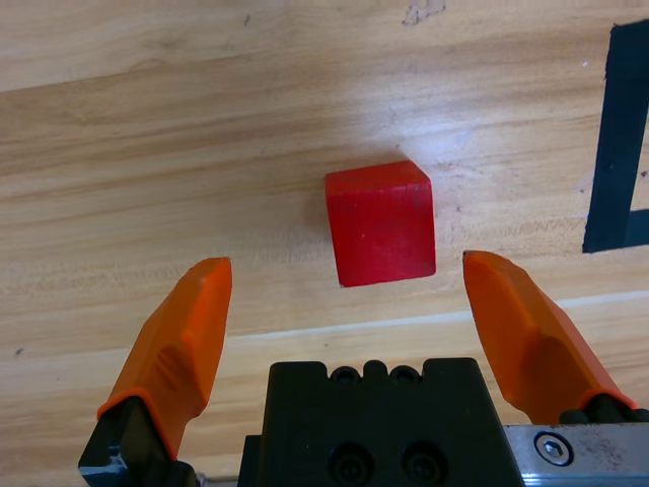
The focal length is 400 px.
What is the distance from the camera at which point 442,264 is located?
0.676 ft

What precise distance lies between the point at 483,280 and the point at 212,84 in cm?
13.6

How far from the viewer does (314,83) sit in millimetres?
172

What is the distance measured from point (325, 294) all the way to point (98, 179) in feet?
0.409

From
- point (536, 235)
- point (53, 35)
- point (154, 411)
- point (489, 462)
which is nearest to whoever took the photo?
point (489, 462)

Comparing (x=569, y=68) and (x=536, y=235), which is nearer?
(x=569, y=68)

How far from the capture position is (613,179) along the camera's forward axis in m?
0.188

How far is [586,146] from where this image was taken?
18.2 cm

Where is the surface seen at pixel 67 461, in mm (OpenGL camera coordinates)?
(-172, -144, -265)

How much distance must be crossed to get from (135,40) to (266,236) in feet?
0.334

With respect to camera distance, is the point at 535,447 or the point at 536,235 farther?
the point at 536,235

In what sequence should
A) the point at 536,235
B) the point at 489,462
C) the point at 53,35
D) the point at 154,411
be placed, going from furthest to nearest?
the point at 536,235, the point at 53,35, the point at 154,411, the point at 489,462

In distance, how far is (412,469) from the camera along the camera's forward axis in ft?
0.208

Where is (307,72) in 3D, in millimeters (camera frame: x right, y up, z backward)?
(-7, 74, -170)

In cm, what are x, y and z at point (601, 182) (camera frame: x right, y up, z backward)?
(13.3, 3.1, -18.8)

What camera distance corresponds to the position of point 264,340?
0.740ft

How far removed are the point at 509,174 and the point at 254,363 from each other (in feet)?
0.558

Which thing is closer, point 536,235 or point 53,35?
point 53,35

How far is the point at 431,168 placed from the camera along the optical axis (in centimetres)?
18.6

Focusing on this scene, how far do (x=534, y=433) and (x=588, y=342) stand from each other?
0.632ft

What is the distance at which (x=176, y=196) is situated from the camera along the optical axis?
0.630 ft

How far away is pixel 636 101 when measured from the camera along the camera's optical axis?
17.4cm
